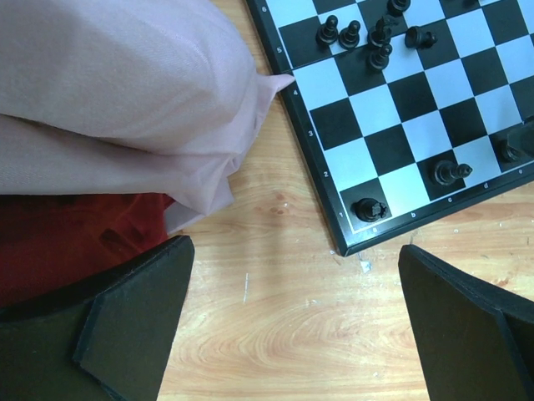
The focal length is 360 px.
Q: aligned with the board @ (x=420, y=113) within 5 cm? Return a boolean.
A: false
Q: Work out how far the gripper fingertips are from the black pawn @ (x=350, y=38). Reply in plain English.
A: Straight-line range from the fingertips to the black pawn @ (x=350, y=38): 18.2 cm.
Q: Left or right: where is the red cloth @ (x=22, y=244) relative to the jaws? Reply in plain English.
A: Horizontally, the red cloth is offset from the gripper to the left.
Q: How much does the wrist need to advance for the fingertips to be even with the board? Reply in plain English.
A: Projected onto the approach axis, the distance from the fingertips to the board comes to 14.8 cm.
